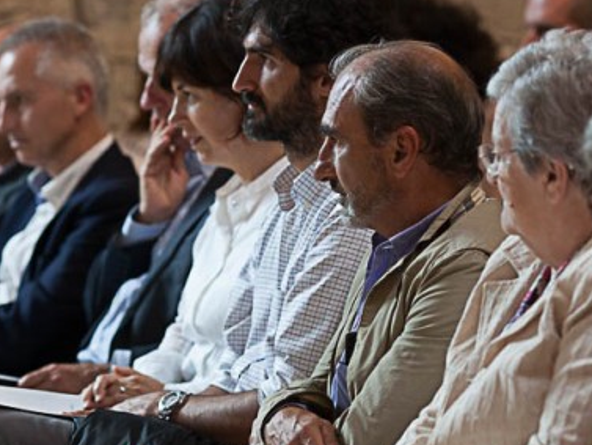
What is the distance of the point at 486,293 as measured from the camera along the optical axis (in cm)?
463

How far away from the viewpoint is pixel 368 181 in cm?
514

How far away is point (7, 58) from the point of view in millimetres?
8385

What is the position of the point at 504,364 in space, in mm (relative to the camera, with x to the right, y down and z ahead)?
(285, 193, 4269)

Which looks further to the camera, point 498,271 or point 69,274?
point 69,274

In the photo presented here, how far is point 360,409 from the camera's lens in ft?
16.1

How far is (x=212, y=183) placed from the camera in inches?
283

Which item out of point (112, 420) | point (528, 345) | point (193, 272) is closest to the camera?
point (528, 345)

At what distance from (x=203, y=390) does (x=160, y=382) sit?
0.30 metres

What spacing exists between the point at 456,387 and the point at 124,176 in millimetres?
3459

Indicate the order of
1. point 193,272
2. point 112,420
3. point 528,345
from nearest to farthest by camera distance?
1. point 528,345
2. point 112,420
3. point 193,272

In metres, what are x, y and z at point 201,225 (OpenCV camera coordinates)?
(-0.21, 0.01, 6.93)

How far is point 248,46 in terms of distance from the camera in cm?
592

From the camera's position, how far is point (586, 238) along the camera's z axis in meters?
4.34

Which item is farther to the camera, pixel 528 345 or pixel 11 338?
pixel 11 338

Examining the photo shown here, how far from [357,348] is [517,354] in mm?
889

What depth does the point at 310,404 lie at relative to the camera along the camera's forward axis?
5144mm

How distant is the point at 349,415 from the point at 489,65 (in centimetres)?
256

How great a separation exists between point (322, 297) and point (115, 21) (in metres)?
5.71

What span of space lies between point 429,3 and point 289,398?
2.71 metres

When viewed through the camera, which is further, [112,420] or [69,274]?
[69,274]

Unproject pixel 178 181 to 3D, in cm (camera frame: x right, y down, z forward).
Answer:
(-27, -10, 729)

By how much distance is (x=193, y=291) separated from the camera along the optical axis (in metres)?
6.52
